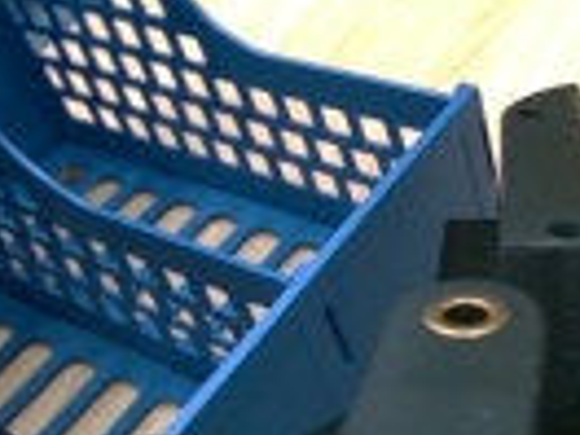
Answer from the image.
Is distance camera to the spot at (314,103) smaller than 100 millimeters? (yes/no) no
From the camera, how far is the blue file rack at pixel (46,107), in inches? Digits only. 19.0
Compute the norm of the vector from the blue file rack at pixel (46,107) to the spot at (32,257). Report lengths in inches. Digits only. 4.9
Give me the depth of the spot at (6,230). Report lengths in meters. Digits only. 0.378
